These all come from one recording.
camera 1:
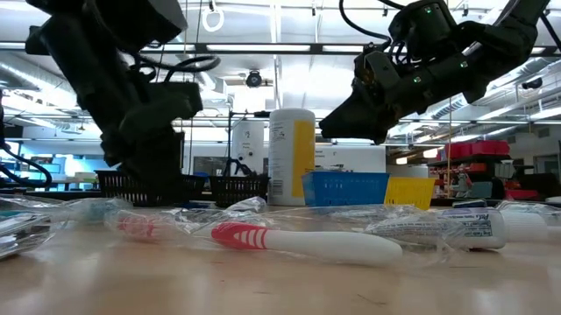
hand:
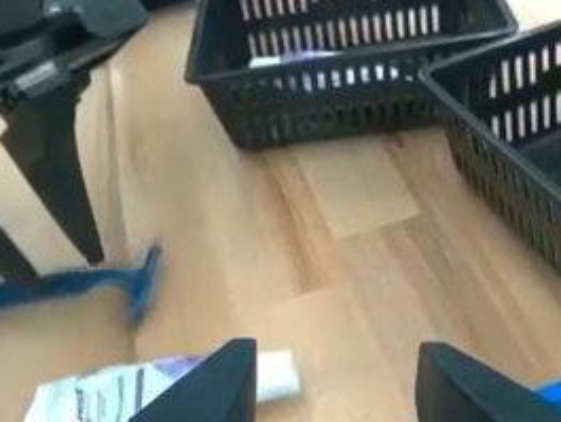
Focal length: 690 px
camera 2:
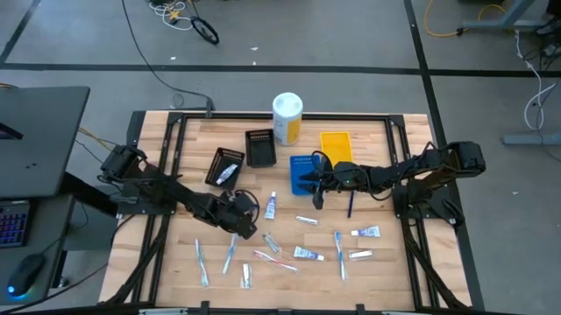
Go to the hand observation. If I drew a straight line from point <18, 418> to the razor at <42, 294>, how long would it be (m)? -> The straight-line distance between point <18, 418> and the razor at <42, 294> is 0.066 m.
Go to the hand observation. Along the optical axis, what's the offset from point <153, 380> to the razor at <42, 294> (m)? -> The extra depth of the razor at <42, 294> over point <153, 380> is 0.070 m.
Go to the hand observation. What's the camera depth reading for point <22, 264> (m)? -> In camera coordinates, point <22, 264> has a depth of 0.280 m.
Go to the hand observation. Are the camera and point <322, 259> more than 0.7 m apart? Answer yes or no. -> no
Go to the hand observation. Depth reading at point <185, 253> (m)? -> In camera coordinates, point <185, 253> has a depth of 0.315 m.
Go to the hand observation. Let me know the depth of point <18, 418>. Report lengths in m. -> The distance from the camera to point <18, 418> comes out to 0.259 m.
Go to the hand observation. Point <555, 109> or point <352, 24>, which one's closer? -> Measured from the camera, the closer of point <352, 24> and point <555, 109> is point <555, 109>.
